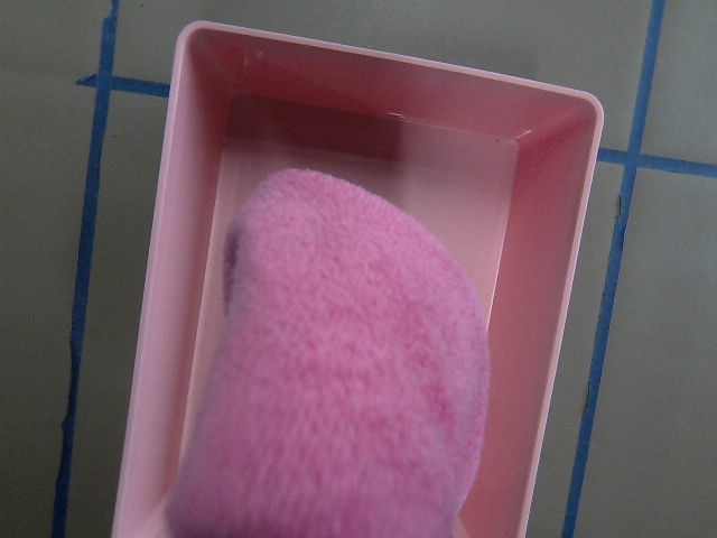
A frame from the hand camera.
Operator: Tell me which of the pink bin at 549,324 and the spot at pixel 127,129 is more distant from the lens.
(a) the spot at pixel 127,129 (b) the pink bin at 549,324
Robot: (a)
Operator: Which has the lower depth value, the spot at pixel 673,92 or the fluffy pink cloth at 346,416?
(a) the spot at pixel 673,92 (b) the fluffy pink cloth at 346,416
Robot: (b)
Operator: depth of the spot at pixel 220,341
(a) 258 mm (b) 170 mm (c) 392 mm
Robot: (c)
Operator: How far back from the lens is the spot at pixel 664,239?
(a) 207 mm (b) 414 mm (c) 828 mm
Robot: (b)
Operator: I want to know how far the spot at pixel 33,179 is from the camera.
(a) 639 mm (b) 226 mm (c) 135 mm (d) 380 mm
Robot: (d)
